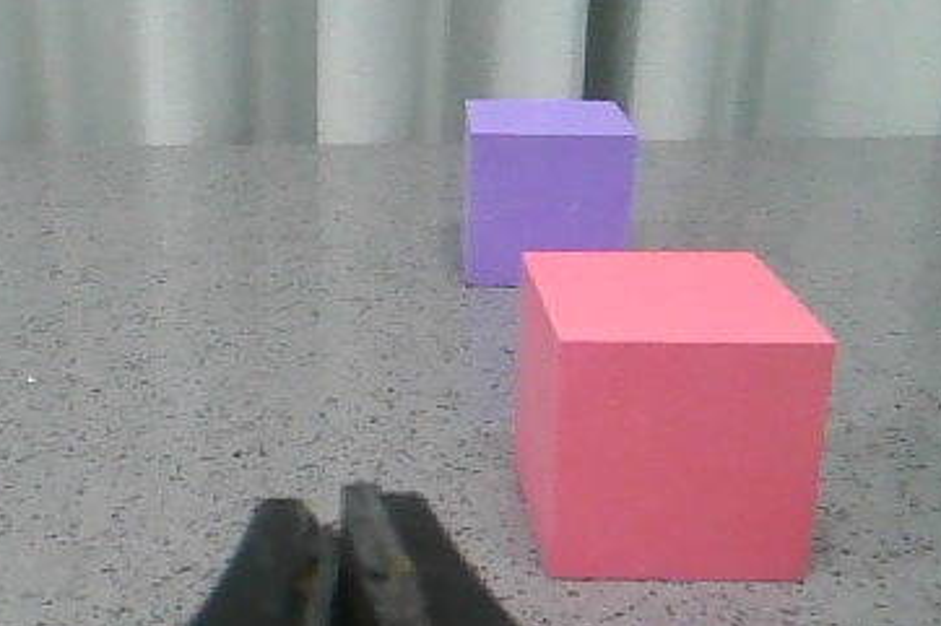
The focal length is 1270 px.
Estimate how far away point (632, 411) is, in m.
0.282
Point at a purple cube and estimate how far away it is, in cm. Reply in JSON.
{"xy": [547, 190], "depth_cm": 47.2}
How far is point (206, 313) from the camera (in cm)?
46.0
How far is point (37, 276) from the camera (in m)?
0.497
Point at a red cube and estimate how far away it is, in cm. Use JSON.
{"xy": [669, 411], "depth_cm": 28.2}
